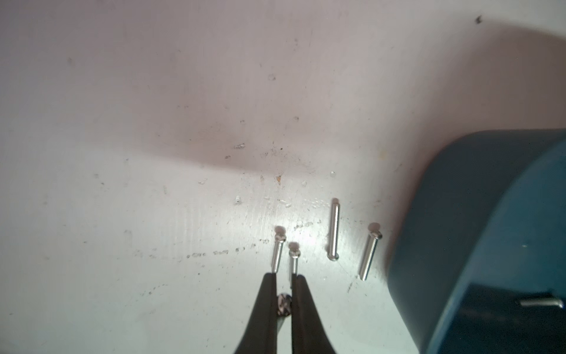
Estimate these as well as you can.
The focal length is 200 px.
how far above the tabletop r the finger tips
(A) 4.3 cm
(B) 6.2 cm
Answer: (B) 6.2 cm
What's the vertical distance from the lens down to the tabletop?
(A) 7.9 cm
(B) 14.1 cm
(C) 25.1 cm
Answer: (B) 14.1 cm
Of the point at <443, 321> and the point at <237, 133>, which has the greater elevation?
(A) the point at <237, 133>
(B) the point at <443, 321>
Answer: (B) the point at <443, 321>
